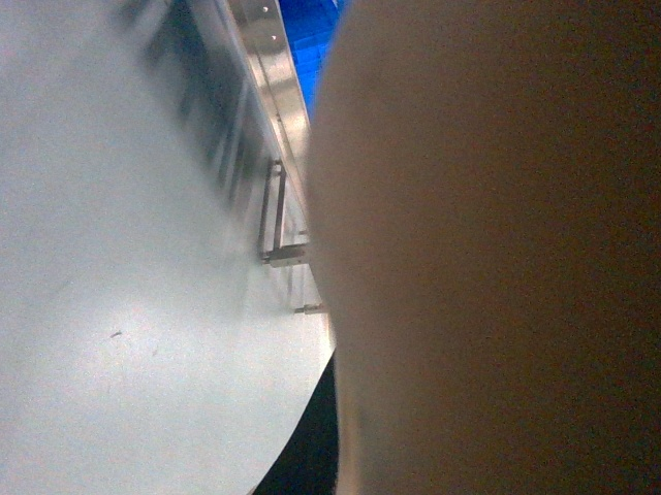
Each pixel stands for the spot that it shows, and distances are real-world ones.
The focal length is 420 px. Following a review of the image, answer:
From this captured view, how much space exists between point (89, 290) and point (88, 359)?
0.123 m

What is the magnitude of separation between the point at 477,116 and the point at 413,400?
0.039 meters

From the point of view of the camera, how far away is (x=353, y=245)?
0.066 metres

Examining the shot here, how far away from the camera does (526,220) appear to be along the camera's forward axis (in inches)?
1.95

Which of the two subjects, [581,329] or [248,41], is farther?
[248,41]

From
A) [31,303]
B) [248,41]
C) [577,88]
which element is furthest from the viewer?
[248,41]

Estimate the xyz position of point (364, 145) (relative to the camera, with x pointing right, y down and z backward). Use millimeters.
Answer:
(4, -17, -65)

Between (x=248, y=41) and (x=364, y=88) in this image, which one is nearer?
(x=364, y=88)

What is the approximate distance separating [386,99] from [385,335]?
0.035 meters

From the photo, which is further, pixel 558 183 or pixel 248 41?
pixel 248 41

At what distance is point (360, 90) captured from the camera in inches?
2.52

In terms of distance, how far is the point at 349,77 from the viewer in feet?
0.217

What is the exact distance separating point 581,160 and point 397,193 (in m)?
0.023

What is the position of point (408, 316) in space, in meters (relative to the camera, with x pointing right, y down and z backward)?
(0.010, 0.008, -0.059)

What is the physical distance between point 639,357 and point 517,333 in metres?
0.013

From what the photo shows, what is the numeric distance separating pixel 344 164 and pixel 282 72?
97.6 centimetres

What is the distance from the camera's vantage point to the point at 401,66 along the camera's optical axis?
0.205 feet

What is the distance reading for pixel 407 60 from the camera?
6.2 centimetres

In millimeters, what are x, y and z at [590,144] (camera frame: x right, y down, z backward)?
(28, -13, -47)

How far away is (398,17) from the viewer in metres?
0.062

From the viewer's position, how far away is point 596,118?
4.7 centimetres

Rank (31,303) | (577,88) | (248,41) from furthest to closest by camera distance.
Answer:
(248,41) > (31,303) > (577,88)

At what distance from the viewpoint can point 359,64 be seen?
6.5 centimetres
